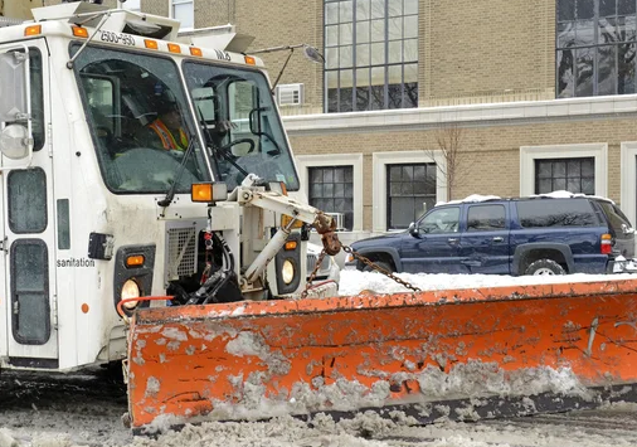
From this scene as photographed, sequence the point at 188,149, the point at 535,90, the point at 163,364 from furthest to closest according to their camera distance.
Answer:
the point at 535,90 > the point at 188,149 > the point at 163,364

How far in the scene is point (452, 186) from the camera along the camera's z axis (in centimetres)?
2453

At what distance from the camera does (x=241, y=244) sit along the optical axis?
21.1 feet

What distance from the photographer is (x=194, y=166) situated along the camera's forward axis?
643 cm

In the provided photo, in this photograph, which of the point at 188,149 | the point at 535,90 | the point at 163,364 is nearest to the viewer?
the point at 163,364

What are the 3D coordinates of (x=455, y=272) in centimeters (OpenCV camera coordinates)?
(245, 88, 1695)

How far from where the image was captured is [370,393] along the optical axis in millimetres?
5762

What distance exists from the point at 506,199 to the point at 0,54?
11.8 m

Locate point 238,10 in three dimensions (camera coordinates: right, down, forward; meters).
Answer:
(-2.38, -6.35, 28.39)

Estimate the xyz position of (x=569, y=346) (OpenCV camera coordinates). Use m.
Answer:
(1.64, 0.80, 6.14)

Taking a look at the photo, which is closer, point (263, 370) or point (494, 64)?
point (263, 370)

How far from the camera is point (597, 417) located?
616cm

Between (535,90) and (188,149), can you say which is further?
(535,90)

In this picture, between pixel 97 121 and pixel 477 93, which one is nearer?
pixel 97 121

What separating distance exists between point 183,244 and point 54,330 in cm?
97

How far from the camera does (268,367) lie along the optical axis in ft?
18.4

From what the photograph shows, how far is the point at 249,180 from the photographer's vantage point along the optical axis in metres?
6.33

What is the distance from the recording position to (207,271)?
20.8ft

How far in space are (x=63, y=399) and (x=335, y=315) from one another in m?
2.76

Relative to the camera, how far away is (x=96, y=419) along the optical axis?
255 inches

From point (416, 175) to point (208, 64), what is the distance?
1895cm

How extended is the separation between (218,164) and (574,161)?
59.6 feet

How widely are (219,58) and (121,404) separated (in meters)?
2.66
